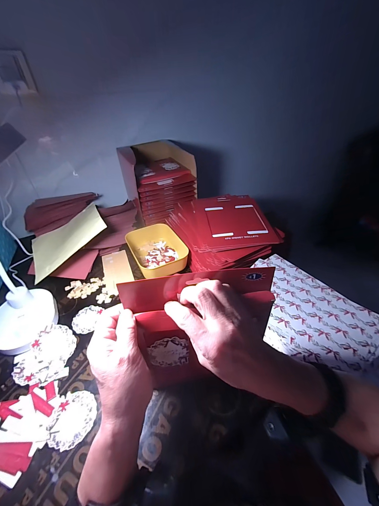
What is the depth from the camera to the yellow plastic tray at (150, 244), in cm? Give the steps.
Edge pixels: (147, 226), (171, 275)
Physical size parallel to the image plane ~ 16.0 cm
Size in pixels = sqrt((171 - 147)**2 + (275 - 226)**2) = 55 px
Focal length ~ 210 px
Distance from the camera = focal length * physical size / size in pixels = 210 * 16.0 / 55 = 61.1 cm
